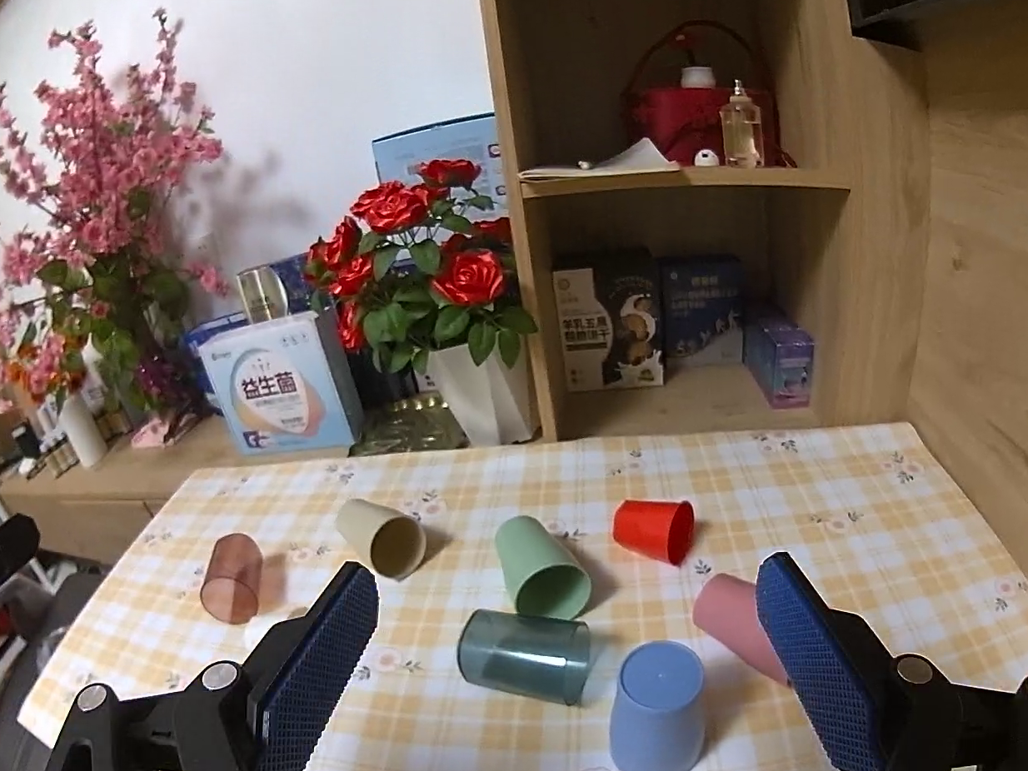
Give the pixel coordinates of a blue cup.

(657, 713)

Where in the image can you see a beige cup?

(381, 536)

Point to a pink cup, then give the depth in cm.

(733, 621), 36.9 cm

